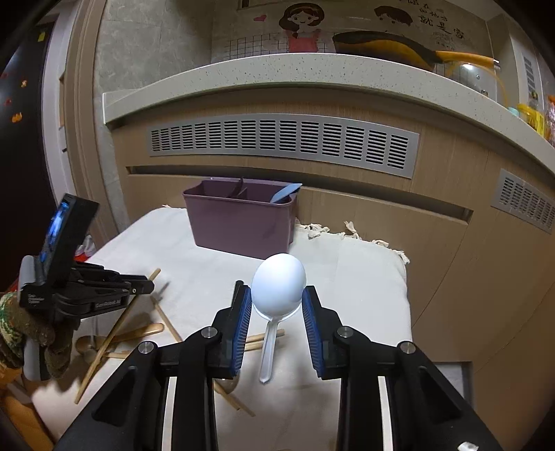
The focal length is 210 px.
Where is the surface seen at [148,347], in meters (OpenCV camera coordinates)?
(-0.049, 0.042, 0.062)

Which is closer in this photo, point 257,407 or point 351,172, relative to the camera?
point 257,407

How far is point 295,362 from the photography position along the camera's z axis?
0.204 metres

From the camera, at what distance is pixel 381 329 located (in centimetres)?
23.3

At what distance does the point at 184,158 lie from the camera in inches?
17.02

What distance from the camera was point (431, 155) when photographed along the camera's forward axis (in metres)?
0.267

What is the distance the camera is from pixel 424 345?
480 millimetres

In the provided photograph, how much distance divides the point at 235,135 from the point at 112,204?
1.655 feet

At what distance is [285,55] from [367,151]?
0.672 ft

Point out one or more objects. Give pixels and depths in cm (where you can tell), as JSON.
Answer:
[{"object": "pale blue spoon", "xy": [286, 193], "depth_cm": 32.5}, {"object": "cartoon tile", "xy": [301, 28]}, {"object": "white plastic spoon", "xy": [278, 284], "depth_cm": 11.0}]

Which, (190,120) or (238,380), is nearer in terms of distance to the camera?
(238,380)

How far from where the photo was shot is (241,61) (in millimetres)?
268

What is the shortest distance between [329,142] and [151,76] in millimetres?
716

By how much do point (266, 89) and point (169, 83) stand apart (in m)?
0.217

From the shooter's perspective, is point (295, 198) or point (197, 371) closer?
point (197, 371)

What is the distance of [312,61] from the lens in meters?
0.241

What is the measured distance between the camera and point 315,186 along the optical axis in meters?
0.380

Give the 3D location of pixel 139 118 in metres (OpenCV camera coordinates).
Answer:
(-0.359, -0.308, 0.412)
